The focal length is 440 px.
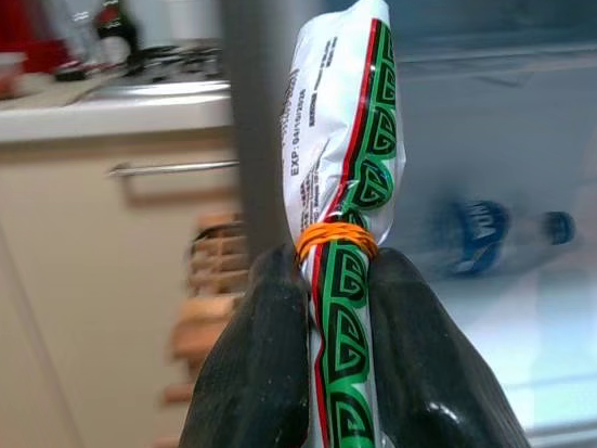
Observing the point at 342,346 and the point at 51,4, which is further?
the point at 51,4

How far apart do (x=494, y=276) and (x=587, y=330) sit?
0.082 meters

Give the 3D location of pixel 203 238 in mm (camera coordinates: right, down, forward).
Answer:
(-129, 19, 593)

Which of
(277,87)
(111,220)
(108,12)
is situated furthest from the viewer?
(108,12)

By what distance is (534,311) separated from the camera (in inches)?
13.90

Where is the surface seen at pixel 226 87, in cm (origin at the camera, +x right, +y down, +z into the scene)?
(-2.3, -4.4, 14.0)

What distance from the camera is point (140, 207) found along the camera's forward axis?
61.7 centimetres

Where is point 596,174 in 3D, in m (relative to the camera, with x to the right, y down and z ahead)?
(0.273, -0.046, 0.401)

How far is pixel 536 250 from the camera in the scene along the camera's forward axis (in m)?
0.404

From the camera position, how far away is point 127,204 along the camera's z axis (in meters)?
0.614

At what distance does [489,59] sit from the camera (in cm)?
34.6

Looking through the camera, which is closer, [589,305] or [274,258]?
[274,258]

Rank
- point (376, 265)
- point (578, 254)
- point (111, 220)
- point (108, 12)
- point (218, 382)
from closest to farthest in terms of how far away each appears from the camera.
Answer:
1. point (218, 382)
2. point (376, 265)
3. point (578, 254)
4. point (111, 220)
5. point (108, 12)

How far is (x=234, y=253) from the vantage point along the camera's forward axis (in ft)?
1.794

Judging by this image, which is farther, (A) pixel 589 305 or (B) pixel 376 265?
(A) pixel 589 305

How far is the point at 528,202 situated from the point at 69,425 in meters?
0.850

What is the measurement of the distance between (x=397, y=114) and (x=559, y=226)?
372mm

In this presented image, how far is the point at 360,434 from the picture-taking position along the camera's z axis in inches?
2.53

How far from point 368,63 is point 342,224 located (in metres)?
0.040

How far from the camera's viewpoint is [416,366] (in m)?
0.061

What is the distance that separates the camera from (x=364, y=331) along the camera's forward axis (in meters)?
0.072

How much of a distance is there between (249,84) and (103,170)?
20.52 inches

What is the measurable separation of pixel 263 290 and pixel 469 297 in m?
0.335
